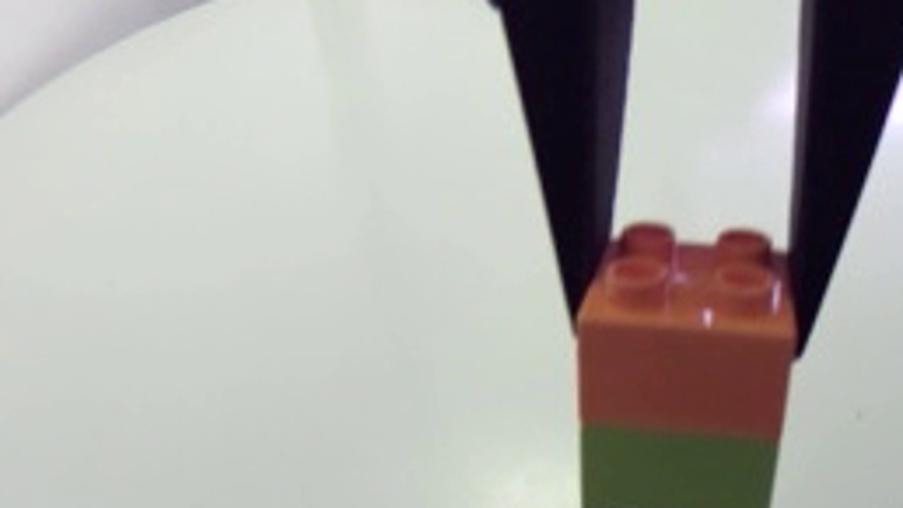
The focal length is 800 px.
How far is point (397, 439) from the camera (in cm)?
30.1
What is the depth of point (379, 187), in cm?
43.8
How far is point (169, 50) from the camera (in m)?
0.662
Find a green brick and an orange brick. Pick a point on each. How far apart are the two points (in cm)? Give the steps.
Green brick: pixel (691, 478), depth ≈ 12.4 cm
Orange brick: pixel (691, 310), depth ≈ 11.3 cm
Offset across the image ≈ 2.6 cm
Depth offset = 12.4 - 11.3 = 1.1 cm
Straight-line distance = sqrt(offset across the image^2 + depth offset^2) = sqrt(2.6^2 + 1.1^2) = 2.8 cm
